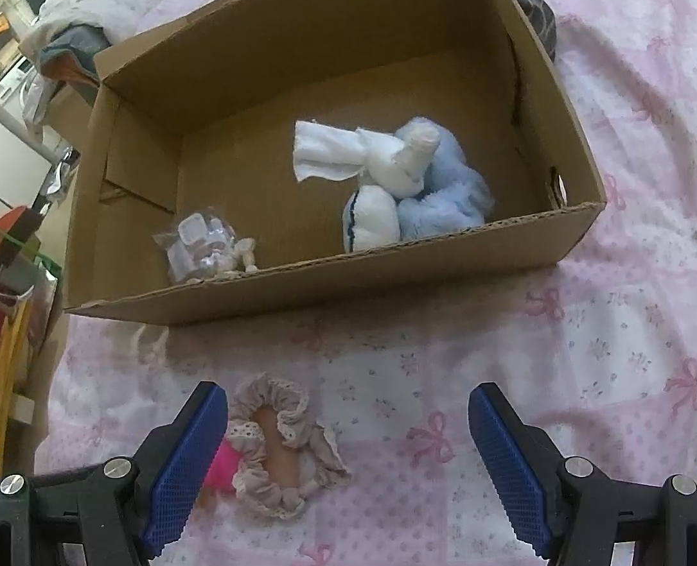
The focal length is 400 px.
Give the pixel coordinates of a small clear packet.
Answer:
(202, 245)

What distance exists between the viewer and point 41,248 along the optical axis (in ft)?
5.398

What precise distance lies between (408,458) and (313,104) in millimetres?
256

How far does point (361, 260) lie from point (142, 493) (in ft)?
0.356

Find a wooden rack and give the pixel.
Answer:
(2, 383)

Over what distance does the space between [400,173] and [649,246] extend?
0.495ft

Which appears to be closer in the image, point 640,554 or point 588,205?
point 640,554

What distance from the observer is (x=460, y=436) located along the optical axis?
17.0 cm

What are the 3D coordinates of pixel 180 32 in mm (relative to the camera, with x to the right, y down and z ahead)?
(-114, -171, 212)

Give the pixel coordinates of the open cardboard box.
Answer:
(327, 283)

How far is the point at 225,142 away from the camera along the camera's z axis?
31.1cm

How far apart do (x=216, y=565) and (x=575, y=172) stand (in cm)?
26.4

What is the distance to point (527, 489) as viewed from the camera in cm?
6.9

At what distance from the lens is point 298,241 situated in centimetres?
26.0

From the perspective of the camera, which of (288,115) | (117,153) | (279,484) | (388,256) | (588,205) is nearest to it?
(588,205)

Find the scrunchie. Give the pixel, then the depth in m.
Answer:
(284, 454), 0.189 m

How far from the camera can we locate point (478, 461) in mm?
163

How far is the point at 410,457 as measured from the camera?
17.7cm

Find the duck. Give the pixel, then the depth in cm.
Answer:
[225,464], 18.7 cm

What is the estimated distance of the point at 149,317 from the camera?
0.765 feet

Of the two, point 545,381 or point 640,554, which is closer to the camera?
point 640,554

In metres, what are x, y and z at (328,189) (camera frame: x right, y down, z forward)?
(-0.014, -0.063, 0.264)
